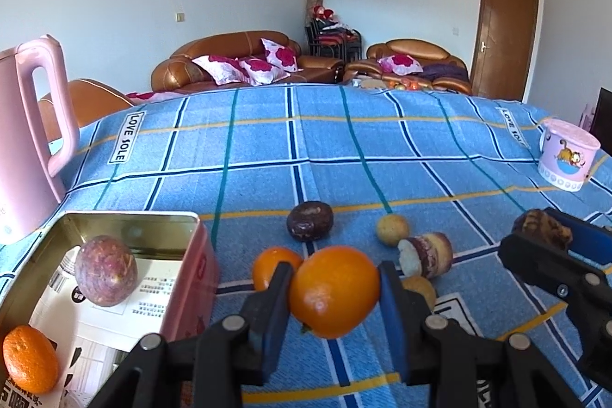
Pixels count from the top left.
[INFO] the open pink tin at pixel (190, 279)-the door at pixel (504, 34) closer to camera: open pink tin
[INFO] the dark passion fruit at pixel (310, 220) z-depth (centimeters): 21
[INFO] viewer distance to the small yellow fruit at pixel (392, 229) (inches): 8
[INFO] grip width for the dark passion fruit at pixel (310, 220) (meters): 0.04
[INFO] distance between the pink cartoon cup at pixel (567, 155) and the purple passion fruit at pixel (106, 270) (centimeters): 51
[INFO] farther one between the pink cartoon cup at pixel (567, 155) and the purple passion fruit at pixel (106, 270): pink cartoon cup
